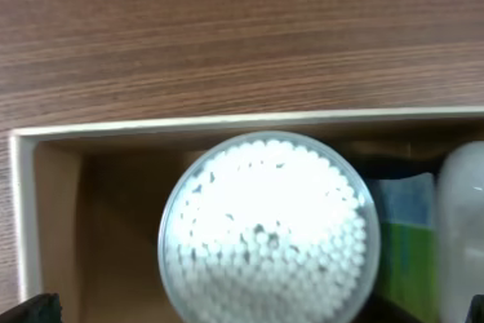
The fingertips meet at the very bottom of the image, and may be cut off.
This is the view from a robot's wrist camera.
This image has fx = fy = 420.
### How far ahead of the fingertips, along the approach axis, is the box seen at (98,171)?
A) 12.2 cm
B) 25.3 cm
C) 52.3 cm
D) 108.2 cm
A)

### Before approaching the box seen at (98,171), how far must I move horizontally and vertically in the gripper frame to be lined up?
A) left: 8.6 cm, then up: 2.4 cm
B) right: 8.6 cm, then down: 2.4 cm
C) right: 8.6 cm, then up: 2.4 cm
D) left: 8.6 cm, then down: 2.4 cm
D)

